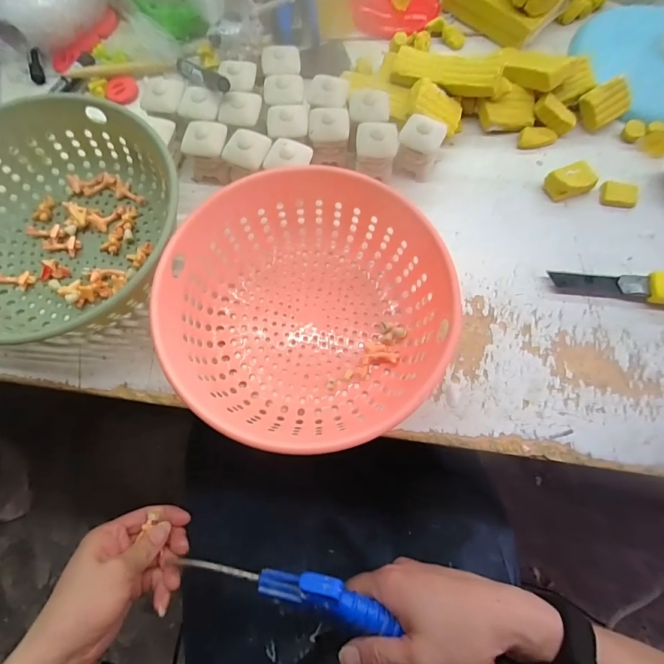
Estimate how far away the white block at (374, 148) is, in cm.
39.5
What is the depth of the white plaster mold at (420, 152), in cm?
40.1
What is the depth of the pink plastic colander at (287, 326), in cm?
32.9
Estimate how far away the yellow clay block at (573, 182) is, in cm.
40.6
